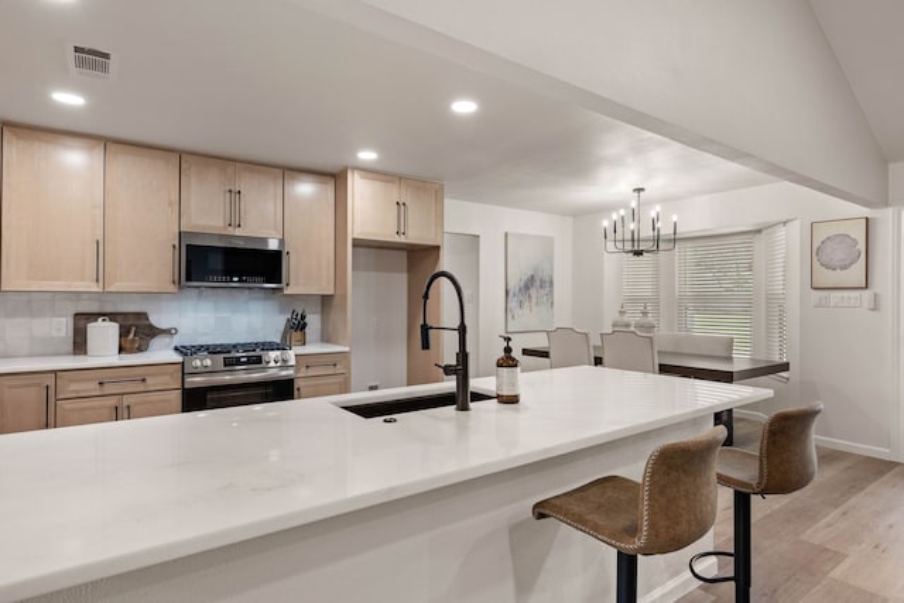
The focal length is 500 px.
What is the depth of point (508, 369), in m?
1.85
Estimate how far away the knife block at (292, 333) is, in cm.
410.2
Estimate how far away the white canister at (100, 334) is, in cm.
328.3
